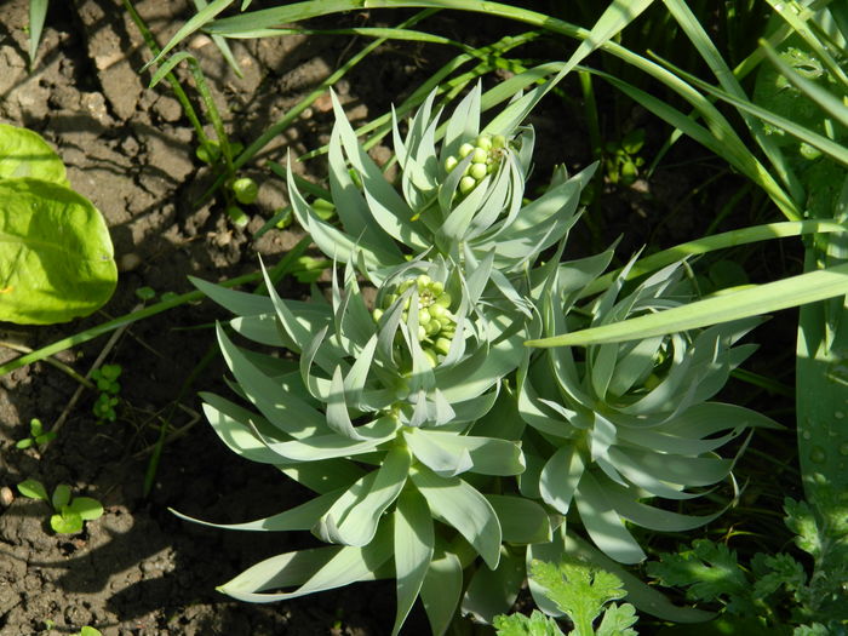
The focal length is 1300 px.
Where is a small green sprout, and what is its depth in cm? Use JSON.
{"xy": [63, 506], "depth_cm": 81.4}
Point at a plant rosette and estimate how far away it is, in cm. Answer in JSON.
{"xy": [463, 388], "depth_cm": 65.9}
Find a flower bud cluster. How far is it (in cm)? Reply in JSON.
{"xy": [427, 315], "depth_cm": 62.7}
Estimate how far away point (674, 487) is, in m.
0.679
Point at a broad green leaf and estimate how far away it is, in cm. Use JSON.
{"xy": [310, 571], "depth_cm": 70.9}
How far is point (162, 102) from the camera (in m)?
0.911
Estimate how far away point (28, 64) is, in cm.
91.6
